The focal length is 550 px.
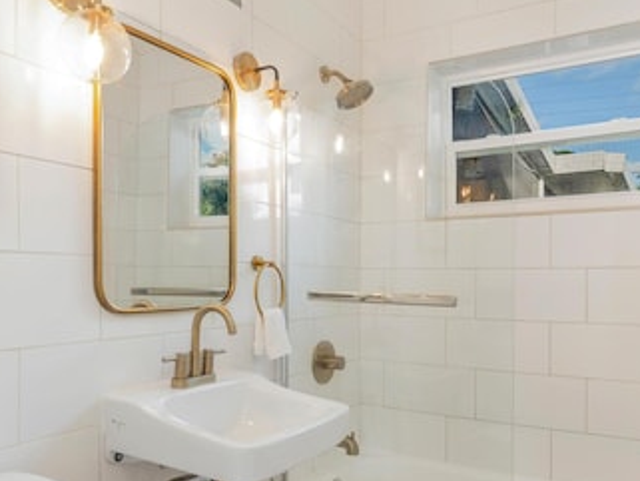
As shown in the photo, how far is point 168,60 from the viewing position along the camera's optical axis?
63.3 inches

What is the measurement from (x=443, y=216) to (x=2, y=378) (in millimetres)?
1716

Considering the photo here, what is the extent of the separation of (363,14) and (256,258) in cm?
142

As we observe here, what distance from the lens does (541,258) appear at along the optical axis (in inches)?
87.1

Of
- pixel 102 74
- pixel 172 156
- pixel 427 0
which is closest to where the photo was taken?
pixel 102 74

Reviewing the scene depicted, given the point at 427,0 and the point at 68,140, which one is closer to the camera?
the point at 68,140

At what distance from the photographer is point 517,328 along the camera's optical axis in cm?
223

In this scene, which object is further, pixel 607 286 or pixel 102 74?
pixel 607 286

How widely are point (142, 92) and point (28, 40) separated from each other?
1.04ft

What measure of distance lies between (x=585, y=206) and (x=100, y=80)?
69.4 inches

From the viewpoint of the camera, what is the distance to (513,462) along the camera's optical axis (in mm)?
2007

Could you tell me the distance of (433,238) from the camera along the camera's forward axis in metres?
2.15

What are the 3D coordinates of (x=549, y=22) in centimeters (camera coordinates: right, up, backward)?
(90, 84, -227)

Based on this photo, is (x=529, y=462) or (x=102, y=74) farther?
(x=529, y=462)

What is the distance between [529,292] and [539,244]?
20 centimetres

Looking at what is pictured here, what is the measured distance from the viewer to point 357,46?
2.65 metres

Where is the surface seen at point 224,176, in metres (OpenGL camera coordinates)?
(-0.31, 0.20, -1.78)

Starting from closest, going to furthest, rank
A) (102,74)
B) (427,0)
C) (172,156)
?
(102,74), (172,156), (427,0)

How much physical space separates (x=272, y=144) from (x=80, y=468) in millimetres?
1232

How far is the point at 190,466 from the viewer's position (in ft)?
3.90

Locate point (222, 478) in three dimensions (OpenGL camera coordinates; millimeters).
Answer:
(-209, -510, -1133)

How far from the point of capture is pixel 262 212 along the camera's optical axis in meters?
1.96

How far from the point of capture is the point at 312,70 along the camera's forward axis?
227cm
